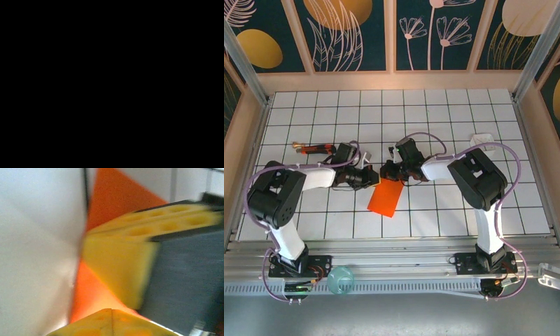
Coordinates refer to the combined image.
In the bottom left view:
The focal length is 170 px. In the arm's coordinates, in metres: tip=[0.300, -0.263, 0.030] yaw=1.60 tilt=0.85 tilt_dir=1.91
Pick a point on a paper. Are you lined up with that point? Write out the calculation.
Paper: at (112, 193)
Where the gripper would land if lowered vertically: (86, 306)
Error right in the image: about 0.020 m
Error up in the image: about 0.067 m
Image right, in the arm's axes = (cos(yaw), sin(yaw)) = (cos(1.60), sin(1.60)) = (-0.029, 1.000)
Image up, in the arm's axes = (-sin(yaw), cos(yaw)) = (-1.000, -0.029)
Move = error right * image right + error up * image up = 0.020 * (-0.029, 1.000) + 0.067 * (-1.000, -0.029) = (-0.068, 0.018) m
Goal = tip + move = (0.300, -0.263) + (-0.068, 0.018) = (0.232, -0.245) m
Length of the move = sqrt((-0.068)^2 + 0.018^2) = 0.070 m
Lined up (within 0.02 m)? 0.070 >= 0.02, so no
